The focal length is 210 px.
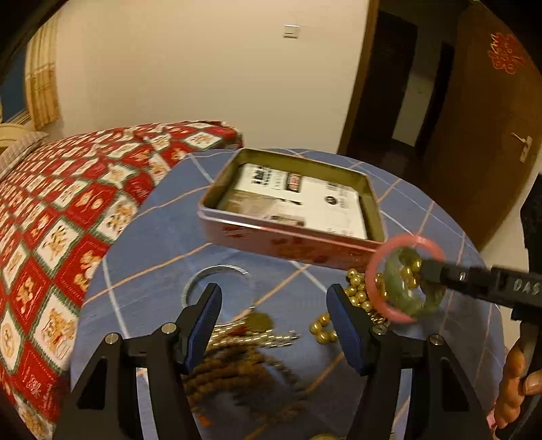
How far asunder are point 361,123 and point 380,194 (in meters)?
2.80

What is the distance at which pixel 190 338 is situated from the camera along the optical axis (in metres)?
0.07

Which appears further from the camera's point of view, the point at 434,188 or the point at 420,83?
the point at 420,83

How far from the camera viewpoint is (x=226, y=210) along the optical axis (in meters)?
0.26

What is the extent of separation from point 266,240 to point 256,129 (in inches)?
53.52

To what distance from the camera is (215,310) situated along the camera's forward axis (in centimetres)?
10.0

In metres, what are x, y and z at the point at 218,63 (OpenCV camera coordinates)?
(-0.363, -1.127, 1.004)

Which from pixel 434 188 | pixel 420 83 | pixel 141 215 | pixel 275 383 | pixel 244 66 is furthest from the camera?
pixel 420 83

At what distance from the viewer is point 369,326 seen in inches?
2.95

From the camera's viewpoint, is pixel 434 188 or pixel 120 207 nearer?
pixel 120 207

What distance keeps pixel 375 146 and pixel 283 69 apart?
2041 mm

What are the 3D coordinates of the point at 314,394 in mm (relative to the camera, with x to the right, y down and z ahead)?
(33, 128, 127)

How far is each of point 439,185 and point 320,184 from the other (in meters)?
1.45

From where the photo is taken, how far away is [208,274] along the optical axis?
0.20 metres

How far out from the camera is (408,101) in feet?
6.72

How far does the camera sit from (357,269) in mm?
212

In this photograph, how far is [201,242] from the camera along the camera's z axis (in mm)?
223

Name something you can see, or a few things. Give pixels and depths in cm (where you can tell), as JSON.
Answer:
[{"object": "round gold pendant", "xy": [259, 321], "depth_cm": 16.2}, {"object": "brown beaded strand", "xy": [237, 376]}, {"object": "light chain", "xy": [257, 338]}, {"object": "red patterned cover", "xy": [68, 210]}, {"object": "open red tin", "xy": [288, 237], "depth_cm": 19.7}]
